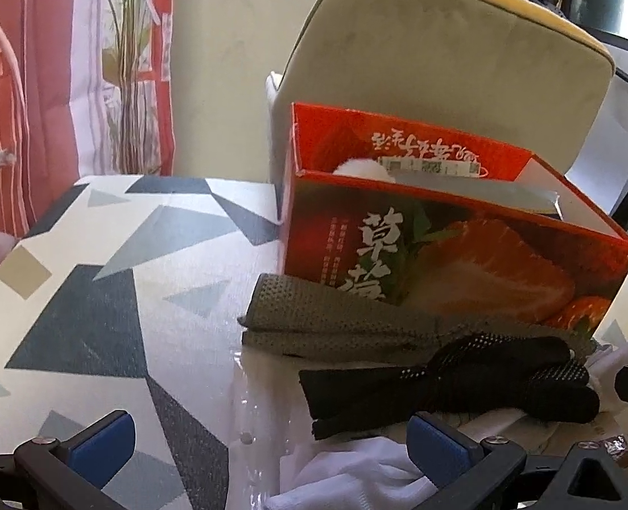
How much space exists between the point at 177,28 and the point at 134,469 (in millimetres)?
1616

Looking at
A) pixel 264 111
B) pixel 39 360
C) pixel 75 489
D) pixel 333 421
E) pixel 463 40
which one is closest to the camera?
pixel 75 489

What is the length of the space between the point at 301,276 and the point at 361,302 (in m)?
0.046

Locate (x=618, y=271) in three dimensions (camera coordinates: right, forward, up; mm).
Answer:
(271, 307, -3)

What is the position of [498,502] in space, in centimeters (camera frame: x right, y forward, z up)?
(4.1, 7.3, -5.0)

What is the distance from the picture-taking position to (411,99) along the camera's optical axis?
48.9 centimetres

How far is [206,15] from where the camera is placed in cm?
139.8

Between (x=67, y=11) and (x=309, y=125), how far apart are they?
1.112ft

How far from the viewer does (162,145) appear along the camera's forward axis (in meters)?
0.827

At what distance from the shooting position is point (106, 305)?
32.0 cm

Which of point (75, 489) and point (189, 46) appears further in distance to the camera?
point (189, 46)

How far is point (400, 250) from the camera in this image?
29.3 centimetres

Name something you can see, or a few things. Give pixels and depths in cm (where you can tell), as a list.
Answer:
- red strawberry-printed box (458,249): 29.3 cm
- olive mesh cloth (334,321)

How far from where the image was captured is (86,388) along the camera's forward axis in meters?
0.247

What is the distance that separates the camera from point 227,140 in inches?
66.92

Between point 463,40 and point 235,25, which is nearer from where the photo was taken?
point 463,40

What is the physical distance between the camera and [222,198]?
1.696 ft

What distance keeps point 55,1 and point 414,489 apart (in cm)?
57.4
